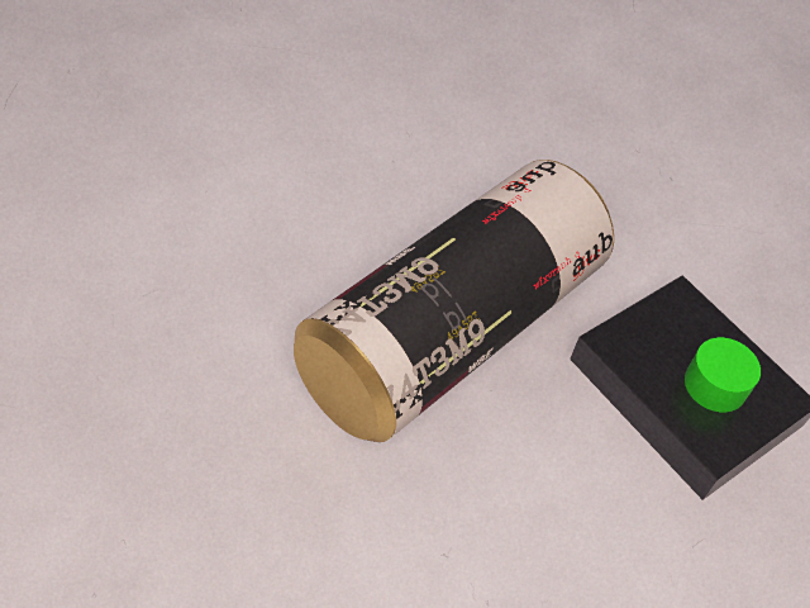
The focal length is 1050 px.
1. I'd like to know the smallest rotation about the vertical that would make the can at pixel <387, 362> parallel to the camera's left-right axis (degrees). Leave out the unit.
45
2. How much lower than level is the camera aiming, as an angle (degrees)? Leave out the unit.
52
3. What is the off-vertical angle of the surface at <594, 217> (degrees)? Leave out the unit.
49
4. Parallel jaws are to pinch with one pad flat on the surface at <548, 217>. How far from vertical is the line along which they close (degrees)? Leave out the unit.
17
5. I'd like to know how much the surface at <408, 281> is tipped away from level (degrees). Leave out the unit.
11
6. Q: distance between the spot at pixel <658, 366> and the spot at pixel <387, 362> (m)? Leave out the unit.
0.12
